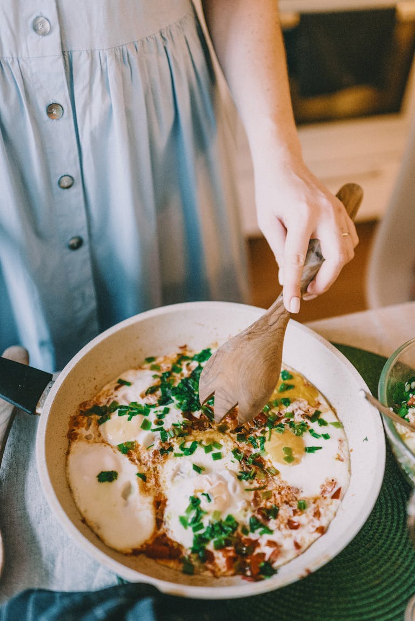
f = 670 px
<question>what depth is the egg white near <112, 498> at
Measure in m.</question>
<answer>0.539m</answer>
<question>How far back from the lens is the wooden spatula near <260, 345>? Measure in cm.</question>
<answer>55.9cm</answer>
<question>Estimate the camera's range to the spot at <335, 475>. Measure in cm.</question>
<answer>55.3cm</answer>
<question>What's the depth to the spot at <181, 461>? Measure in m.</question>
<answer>0.562m</answer>
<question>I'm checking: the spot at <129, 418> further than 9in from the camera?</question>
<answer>yes</answer>
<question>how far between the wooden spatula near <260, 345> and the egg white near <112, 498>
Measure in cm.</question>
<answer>17.2cm</answer>
